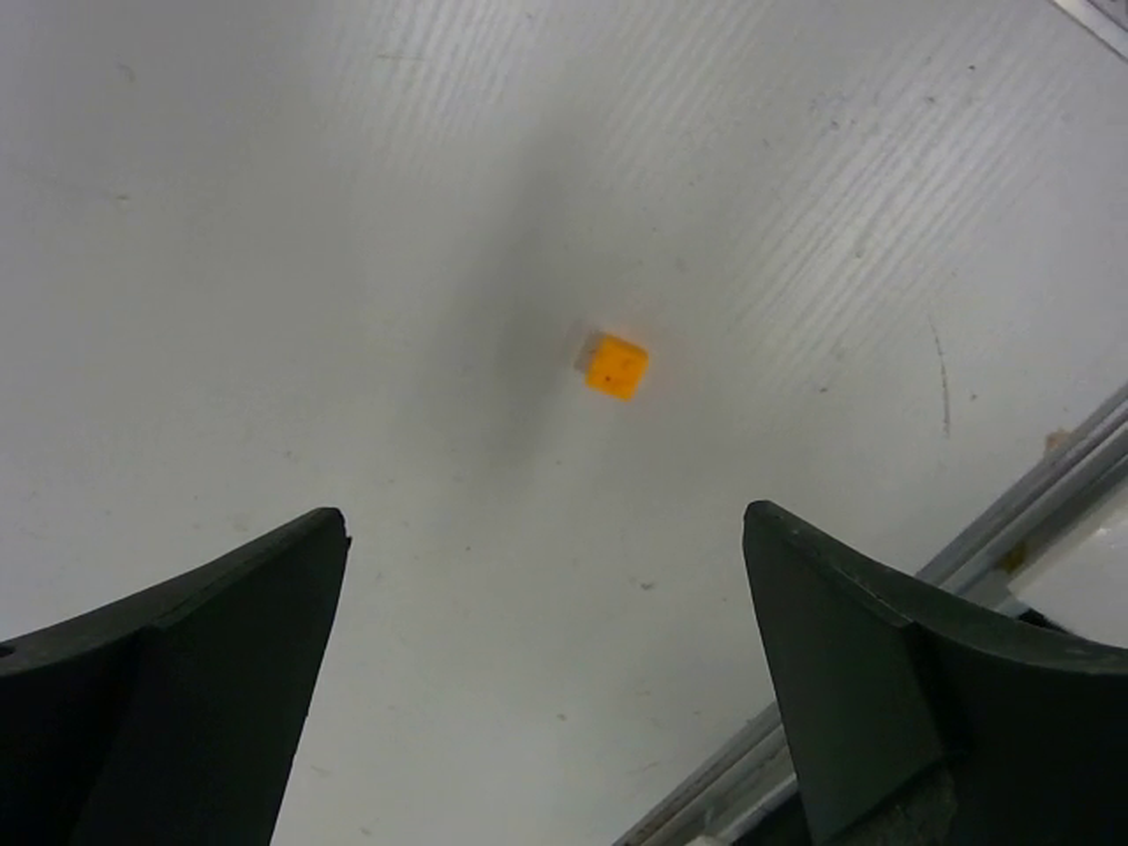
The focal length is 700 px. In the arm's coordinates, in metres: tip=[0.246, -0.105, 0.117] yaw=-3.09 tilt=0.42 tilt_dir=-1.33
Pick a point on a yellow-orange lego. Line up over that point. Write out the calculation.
Yellow-orange lego: at (617, 369)
Where the gripper would land: (575, 359)
Offset right in the image: about 0.014 m
Offset up in the image: about -0.001 m
Image right, in the arm's axes = (cos(yaw), sin(yaw)) = (cos(-3.09), sin(-3.09)) = (-0.999, -0.052)
Image up, in the arm's axes = (-sin(yaw), cos(yaw)) = (0.052, -0.999)
Move = offset right * image right + offset up * image up = 0.014 * (-0.999, -0.052) + (-0.001) * (0.052, -0.999) = (-0.014, 0.000) m
New position = tip + move = (0.246, -0.105) + (-0.014, 0.000) = (0.232, -0.105) m
Distance to move = sqrt((-0.014)^2 + 0.000^2) = 0.014 m
Lined up already (within 0.02 m)? 0.014 < 0.02, so yes
